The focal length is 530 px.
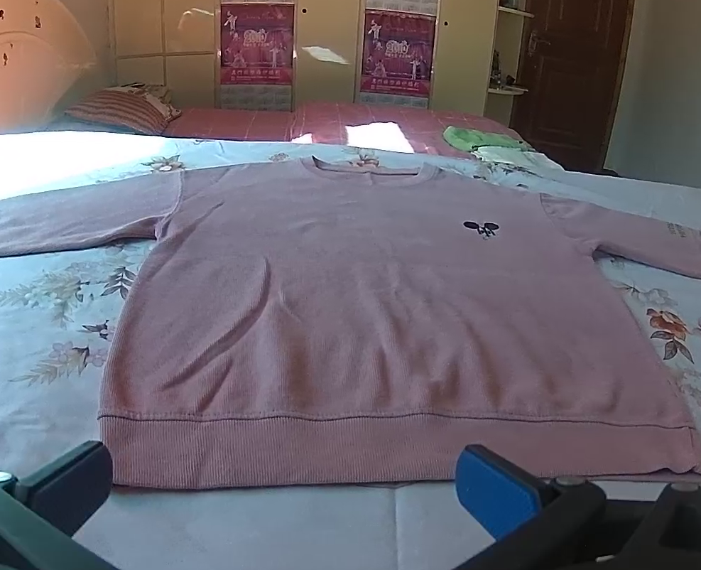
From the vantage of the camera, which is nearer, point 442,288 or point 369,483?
point 369,483

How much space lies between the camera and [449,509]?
286mm

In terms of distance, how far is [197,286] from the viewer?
461 millimetres

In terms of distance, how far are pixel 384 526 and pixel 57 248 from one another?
437 millimetres

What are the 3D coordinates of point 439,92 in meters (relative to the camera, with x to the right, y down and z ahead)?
(0.508, -1.059, 2.755)

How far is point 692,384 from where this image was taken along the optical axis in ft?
1.339

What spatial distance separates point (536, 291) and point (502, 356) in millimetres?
128

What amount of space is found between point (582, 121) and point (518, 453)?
3590 millimetres

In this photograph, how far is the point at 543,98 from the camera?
10.562 feet

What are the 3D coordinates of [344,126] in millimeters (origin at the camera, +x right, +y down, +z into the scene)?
(-12, -578, 1879)

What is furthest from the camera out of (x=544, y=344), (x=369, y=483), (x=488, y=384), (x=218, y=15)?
(x=218, y=15)

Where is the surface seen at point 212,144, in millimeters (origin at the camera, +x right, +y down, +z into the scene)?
(-214, -224, 797)

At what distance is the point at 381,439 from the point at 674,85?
345.9 cm

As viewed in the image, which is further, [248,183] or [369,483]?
[248,183]

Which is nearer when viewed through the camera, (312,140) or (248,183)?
(248,183)

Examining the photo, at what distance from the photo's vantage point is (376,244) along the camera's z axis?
560 mm

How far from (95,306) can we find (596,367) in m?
0.436

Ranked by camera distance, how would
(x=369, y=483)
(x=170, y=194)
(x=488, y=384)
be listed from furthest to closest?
(x=170, y=194) → (x=488, y=384) → (x=369, y=483)

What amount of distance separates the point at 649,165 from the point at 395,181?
3.164 metres

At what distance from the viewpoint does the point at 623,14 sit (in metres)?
2.939

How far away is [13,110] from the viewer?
144.5cm

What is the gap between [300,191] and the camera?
66.2 cm

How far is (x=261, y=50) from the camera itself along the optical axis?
99.82 inches
